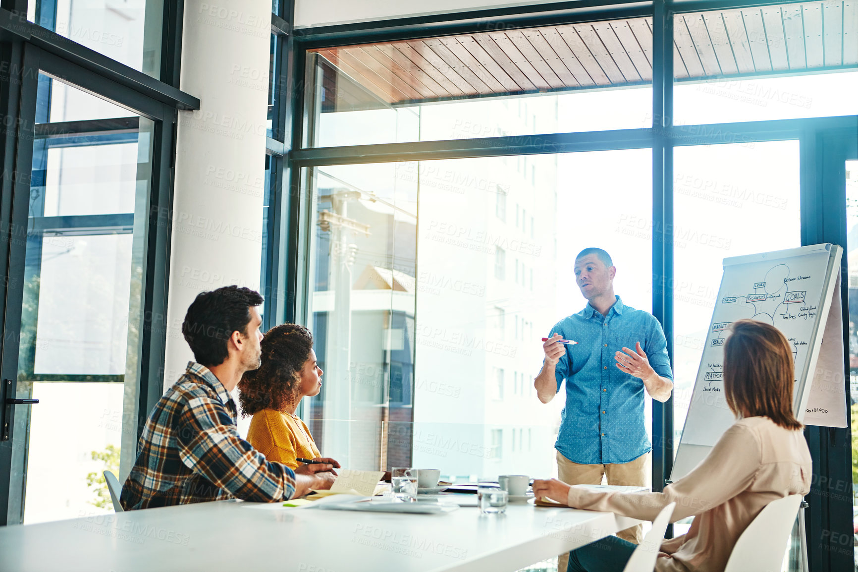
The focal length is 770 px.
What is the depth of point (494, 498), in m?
1.935
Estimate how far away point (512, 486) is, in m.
2.180
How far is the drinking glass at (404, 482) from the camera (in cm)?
213.7
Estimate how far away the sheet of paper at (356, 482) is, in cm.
224.2
